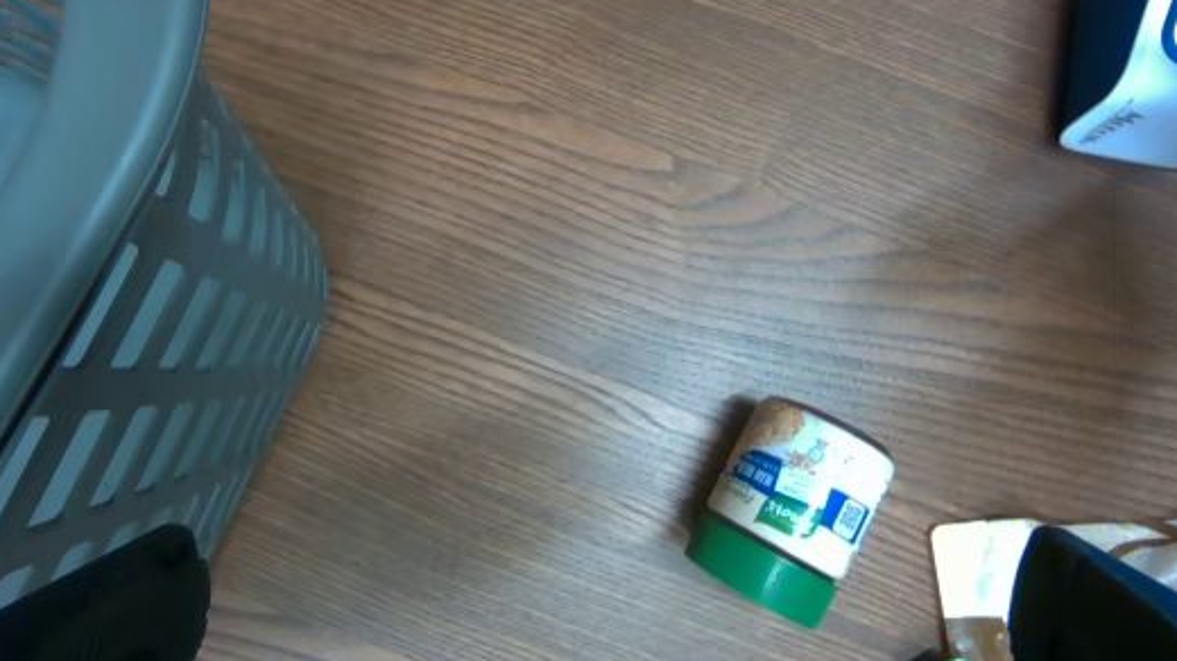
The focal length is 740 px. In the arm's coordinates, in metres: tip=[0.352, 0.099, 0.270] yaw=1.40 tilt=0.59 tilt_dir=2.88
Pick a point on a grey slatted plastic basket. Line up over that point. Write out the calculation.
Grey slatted plastic basket: pixel (87, 272)
Spot straight below the gripper: (538, 453)
Offset right in the image ≈ -0.067 m
Offset up in the image ≈ 0.039 m
Image right, in the arm's axes = (cos(yaw), sin(yaw)) = (cos(1.40), sin(1.40)) = (0.170, 0.985)
Image up, in the arm's axes = (-sin(yaw), cos(yaw)) = (-0.985, 0.170)
Move = offset right × image right + offset up × image up = -0.067 × (0.170, 0.985) + 0.039 × (-0.985, 0.170) = (-0.050, -0.059) m
Goal = tip + move = (0.352, 0.099) + (-0.050, -0.059) = (0.302, 0.040) m
Distance to move = √((-0.050)² + (-0.059)²) = 0.077 m
Lined up already (within 0.02 m)? 0.077 ≥ 0.02, so no
